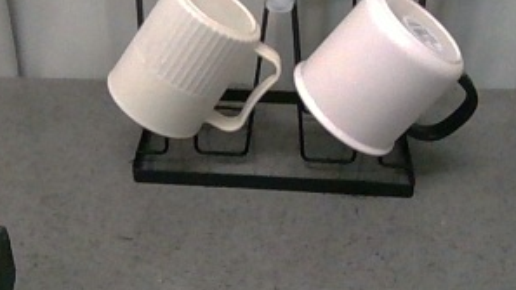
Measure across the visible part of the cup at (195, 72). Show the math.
True span: about 11.9 cm
Edges: (156, 132), (241, 4)
Apparent span = sqrt((241 - 156)^2 + (132 - 4)^2) = 154 px
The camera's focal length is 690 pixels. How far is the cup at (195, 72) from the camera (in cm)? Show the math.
Distance = focal length * true span / apparent span = 690 * 11.9 / 154 = 53.3 cm
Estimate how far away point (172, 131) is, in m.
0.524
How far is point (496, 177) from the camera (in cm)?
56.9
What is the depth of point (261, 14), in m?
0.595
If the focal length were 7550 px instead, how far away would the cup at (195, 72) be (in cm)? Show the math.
Distance = focal length * true span / apparent span = 7550 * 11.9 / 154 = 583.4 cm
